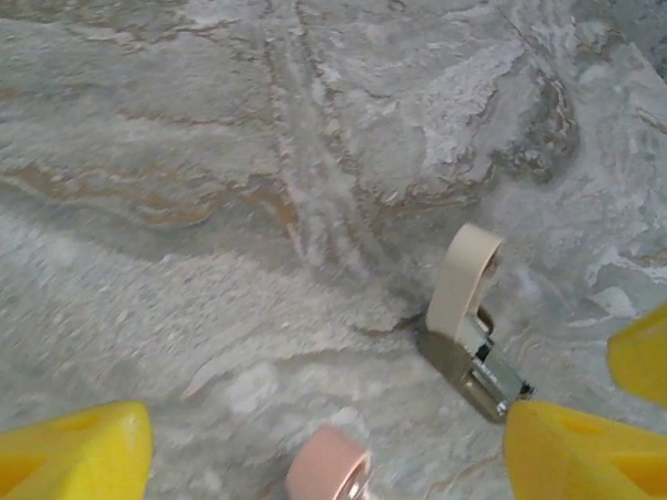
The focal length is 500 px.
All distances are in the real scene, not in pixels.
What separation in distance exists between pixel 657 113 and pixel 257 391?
0.401 meters

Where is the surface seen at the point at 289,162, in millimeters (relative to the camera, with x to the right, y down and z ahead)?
(-22, -44, 250)

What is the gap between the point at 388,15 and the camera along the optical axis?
12.60 inches

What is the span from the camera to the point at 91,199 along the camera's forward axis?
0.670 ft

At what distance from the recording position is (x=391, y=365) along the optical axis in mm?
234

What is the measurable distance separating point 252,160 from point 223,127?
22 mm

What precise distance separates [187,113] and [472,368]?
7.10 inches

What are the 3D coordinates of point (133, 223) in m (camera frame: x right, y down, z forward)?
(-0.085, -0.011, 0.208)

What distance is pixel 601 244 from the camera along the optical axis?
12.83 inches

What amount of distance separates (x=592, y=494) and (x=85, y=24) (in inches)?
10.37

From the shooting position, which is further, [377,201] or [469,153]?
[469,153]

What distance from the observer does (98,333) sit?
18.8 centimetres

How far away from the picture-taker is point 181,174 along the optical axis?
0.224 meters

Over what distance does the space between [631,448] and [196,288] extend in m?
0.171

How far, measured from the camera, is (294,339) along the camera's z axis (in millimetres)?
220

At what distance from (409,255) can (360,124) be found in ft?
0.258

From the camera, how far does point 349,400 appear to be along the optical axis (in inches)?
8.68

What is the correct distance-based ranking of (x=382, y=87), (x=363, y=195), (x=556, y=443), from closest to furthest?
(x=556, y=443) < (x=363, y=195) < (x=382, y=87)

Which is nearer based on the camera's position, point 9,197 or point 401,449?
point 9,197

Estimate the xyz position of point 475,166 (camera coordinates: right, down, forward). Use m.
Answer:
(0.086, -0.051, 0.304)

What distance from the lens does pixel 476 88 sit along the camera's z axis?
1.082ft

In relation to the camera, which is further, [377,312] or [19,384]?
[377,312]

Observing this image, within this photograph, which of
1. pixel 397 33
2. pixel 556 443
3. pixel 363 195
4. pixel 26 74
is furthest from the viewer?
pixel 397 33
